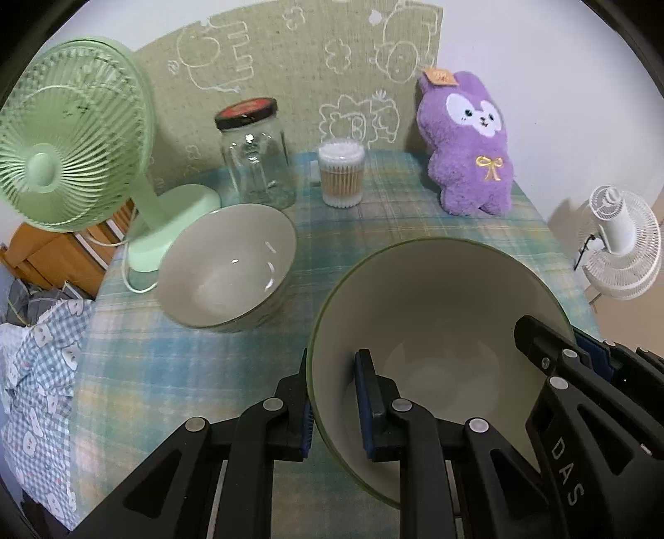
Query: Need depth of the surface at (x=127, y=241) from the camera.
a. 3.1 inches b. 11.1 inches c. 4.8 inches d. 7.3 inches
Result: b. 11.1 inches
Query: Please compute the straight-line distance between the black lid at (x=246, y=115) and the purple plush rabbit at (x=469, y=145).
a. 7.2 inches b. 14.4 inches c. 10.2 inches
Result: c. 10.2 inches
Query: The black lid at (x=246, y=115) or the purple plush rabbit at (x=469, y=145): which one is farther away from the camera?
a. the black lid b. the purple plush rabbit
Result: b. the purple plush rabbit
Query: Compute the norm of the vector from the surface at (x=138, y=215) to the surface at (x=243, y=377).
a. 6.5 inches b. 3.2 inches c. 13.1 inches d. 1.6 inches
Result: c. 13.1 inches
Query: For this image, is the surface at (x=402, y=218) less than 5 inches away from the camera?
a. No b. Yes
Result: a. No
Query: For this image, determine the depth of the surface at (x=138, y=215).
a. 3.5 inches b. 12.4 inches c. 1.9 inches d. 6.6 inches
Result: b. 12.4 inches
Query: The surface at (x=354, y=124) is how far from the camera?
a. 26.3 inches b. 13.3 inches
Result: b. 13.3 inches
